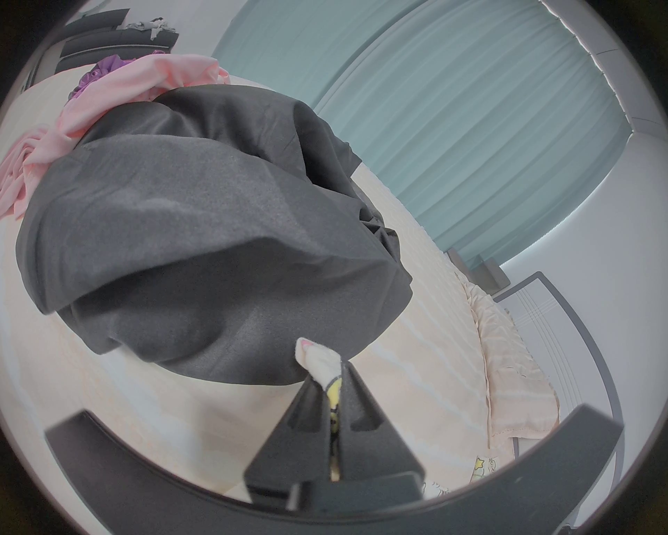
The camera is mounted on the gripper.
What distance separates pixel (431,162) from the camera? Somewhere near 96.3 centimetres.
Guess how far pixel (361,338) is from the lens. Close to 9.4 centimetres.
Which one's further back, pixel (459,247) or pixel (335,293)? I'd go with pixel (459,247).
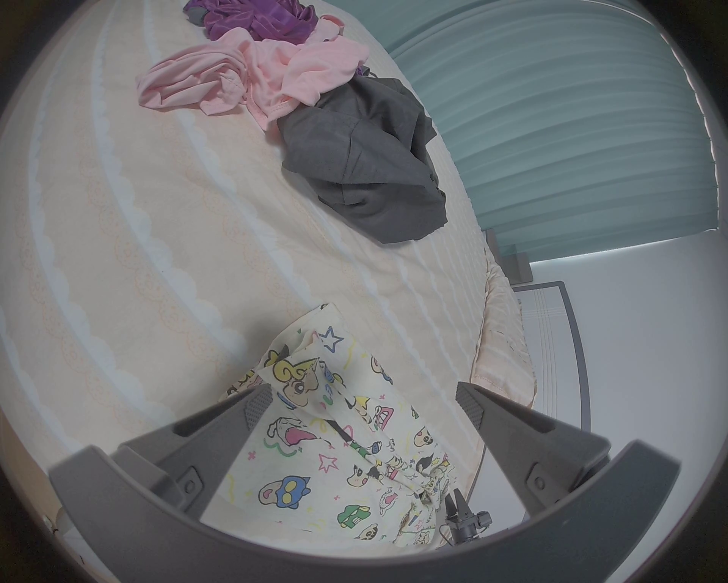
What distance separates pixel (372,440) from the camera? Somewhere near 18.0 centimetres.
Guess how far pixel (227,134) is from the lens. Close to 13.2 centimetres.
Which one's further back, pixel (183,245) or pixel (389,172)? I'd go with pixel (389,172).
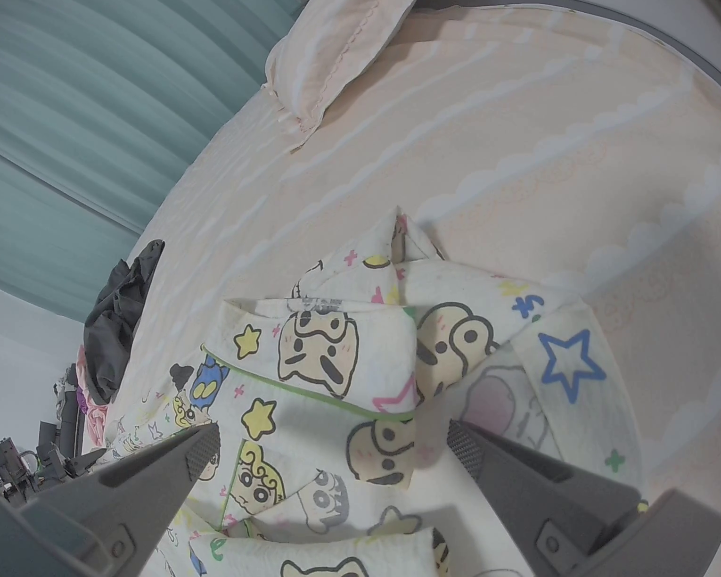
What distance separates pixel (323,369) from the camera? Somewhere near 10.3 centimetres.
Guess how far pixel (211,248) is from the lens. Close to 28.6 centimetres.
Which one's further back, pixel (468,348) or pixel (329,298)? I'd go with pixel (329,298).
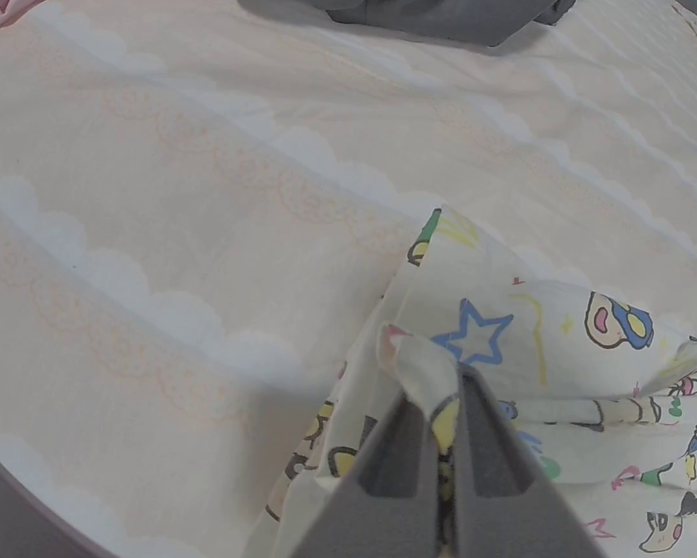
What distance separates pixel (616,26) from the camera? Somewhere near 23.9 centimetres.
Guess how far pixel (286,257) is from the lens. Close to 12.4 centimetres.
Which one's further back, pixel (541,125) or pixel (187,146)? I'd go with pixel (541,125).
